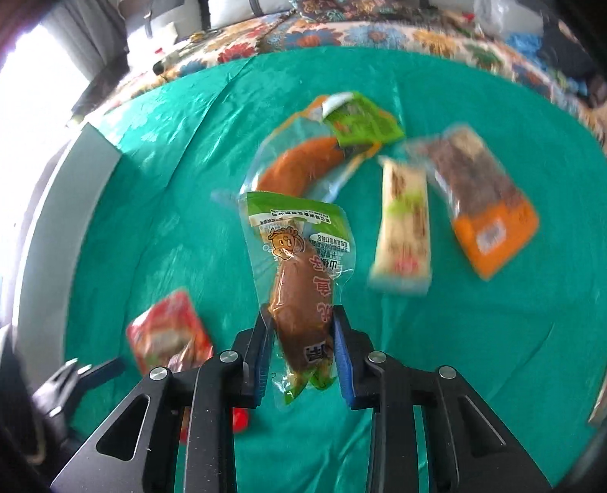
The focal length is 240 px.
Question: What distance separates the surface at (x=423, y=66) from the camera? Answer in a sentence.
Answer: In camera coordinates, the surface at (x=423, y=66) has a depth of 8.3 in.

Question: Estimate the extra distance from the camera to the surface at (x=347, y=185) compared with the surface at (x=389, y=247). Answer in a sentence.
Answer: In this image, the surface at (x=347, y=185) is behind the surface at (x=389, y=247) by roughly 1.5 in.

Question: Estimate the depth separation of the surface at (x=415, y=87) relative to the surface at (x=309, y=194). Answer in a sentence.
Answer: How much farther the surface at (x=415, y=87) is than the surface at (x=309, y=194) from the camera: 1.2 in.

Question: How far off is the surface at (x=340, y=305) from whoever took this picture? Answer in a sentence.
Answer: The surface at (x=340, y=305) sits 4.2 in from the camera.

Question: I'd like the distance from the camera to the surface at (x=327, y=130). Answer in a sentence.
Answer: Measured from the camera, the surface at (x=327, y=130) is 7.0 in away.

